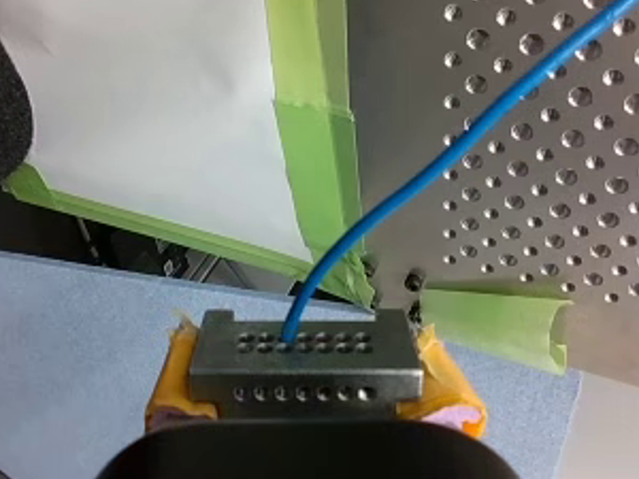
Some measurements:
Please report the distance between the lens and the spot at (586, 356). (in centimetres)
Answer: It's roughly 36.0cm from the lens.
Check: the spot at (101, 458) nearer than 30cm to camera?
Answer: no
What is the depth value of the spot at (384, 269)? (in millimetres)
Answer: Around 384mm.
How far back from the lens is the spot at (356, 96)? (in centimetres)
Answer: Maybe 30.1cm.
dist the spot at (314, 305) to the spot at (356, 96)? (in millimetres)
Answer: approx 168mm
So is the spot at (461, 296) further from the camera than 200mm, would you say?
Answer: yes
